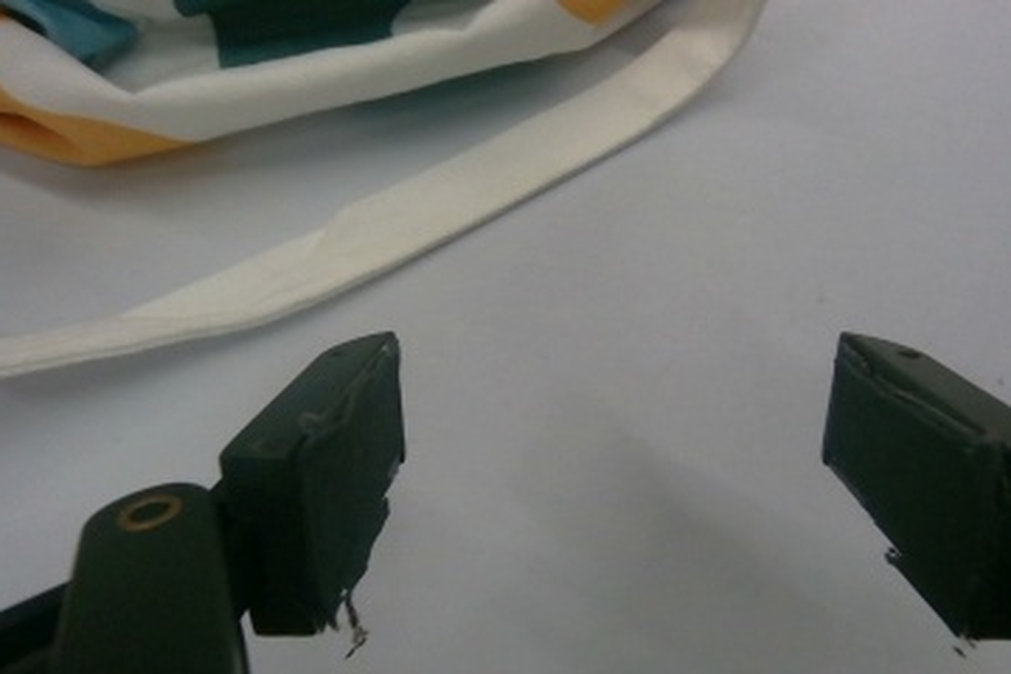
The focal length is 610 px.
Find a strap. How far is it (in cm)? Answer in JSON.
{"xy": [431, 212], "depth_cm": 16.0}
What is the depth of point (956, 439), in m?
0.069
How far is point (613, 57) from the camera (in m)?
0.190
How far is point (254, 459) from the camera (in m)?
0.063
